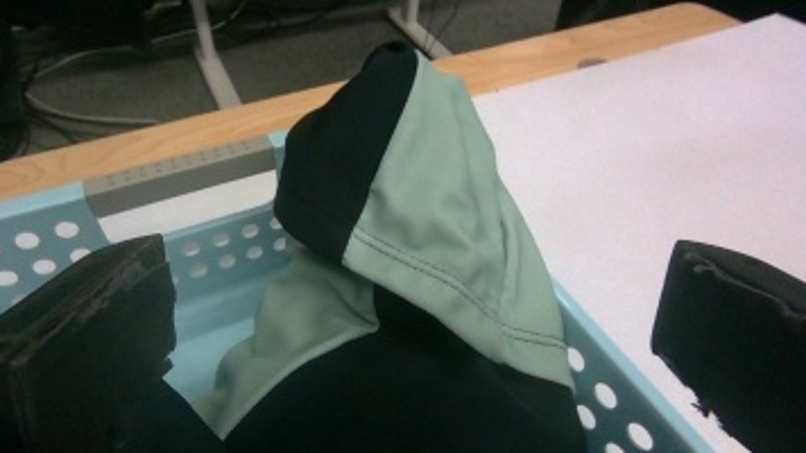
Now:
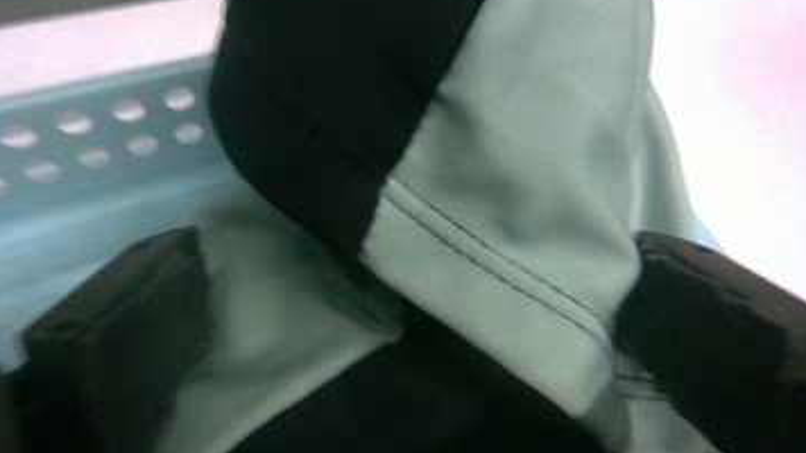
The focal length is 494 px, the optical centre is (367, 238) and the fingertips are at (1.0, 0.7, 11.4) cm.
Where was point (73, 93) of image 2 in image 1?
[225, 222]
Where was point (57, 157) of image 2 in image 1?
[208, 262]
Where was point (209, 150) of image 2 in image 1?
[288, 253]
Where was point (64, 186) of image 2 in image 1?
[209, 281]
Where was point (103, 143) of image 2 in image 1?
[233, 252]
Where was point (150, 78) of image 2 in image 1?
[264, 211]
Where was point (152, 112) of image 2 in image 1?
[262, 231]
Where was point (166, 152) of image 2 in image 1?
[266, 257]
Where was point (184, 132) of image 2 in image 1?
[277, 243]
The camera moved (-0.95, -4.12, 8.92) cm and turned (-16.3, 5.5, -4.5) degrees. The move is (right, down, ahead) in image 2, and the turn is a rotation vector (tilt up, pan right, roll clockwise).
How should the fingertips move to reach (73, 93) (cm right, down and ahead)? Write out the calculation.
Match in image 1: (225, 222)
Lens distortion: small
With the camera's turn undone = (225, 222) rotated by (16.3, -5.5, 4.5) degrees = (170, 58)
Shift in x = 170 − 73 = 97 px
Pixels from centre = 170 − 367 = -197 px
Depth = (focal length × move right − pixels from centre × move ahead) / shift = (494 × (-0.95) − (-197) × 8.92) / 97 = (-469.3 − (-1757.24)) / 97 = 1287.94 / 97 = 13.3 cm
Right of the camera = (x − centre x) × depth / focal length = (73 − 367) × 13.3 / 494 = -7.9 cm
Down from the camera = (y − centre y) × depth / focal length = (93 − 238) × 13.3 / 494 = -3.9 cm
Offset = (right, down, depth) − fingertips = (-7.9, -3.9, 13.3) − (1.0, 0.7, 11.4) = (-8.9, -4.6, 1.9) cm
Between the fingers? no
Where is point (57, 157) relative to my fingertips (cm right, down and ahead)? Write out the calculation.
Match in image 1: (208, 262)
Lens distortion: small
With the camera's turn undone = (208, 262) rotated by (16.3, -5.5, 4.5) degrees = (152, 102)
Shift in x = 152 − 57 = 95 px
Pixels from centre = 152 − 367 = -215 px
Depth = (focal length × move right − pixels from centre × move ahead) / shift = (494 × (-0.95) − (-215) × 8.92) / 95 = (-469.3 − (-1917.8)) / 95 = 1448.5 / 95 = 15.2 cm
Right of the camera = (x − centre x) × depth / focal length = (57 − 367) × 15.2 / 494 = -9.5 cm
Down from the camera = (y − centre y) × depth / focal length = (157 − 238) × 15.2 / 494 = -2.5 cm
Offset = (right, down, depth) − fingertips = (-9.5, -2.5, 15.2) − (1.0, 0.7, 11.4) = (-10.5, -3.2, 3.8) cm
Between the fingers? no
